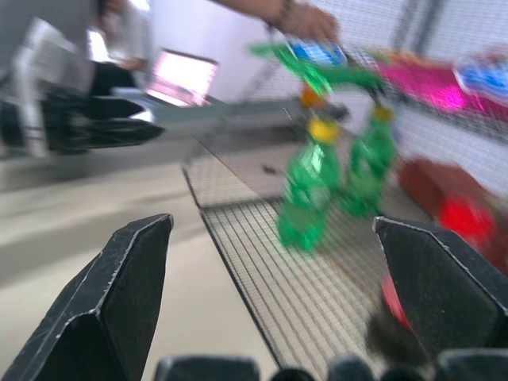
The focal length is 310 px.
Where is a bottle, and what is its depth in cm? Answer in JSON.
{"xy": [313, 178], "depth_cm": 32.0}
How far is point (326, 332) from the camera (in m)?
0.284
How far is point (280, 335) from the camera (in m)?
0.277
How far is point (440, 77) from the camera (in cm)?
19.2
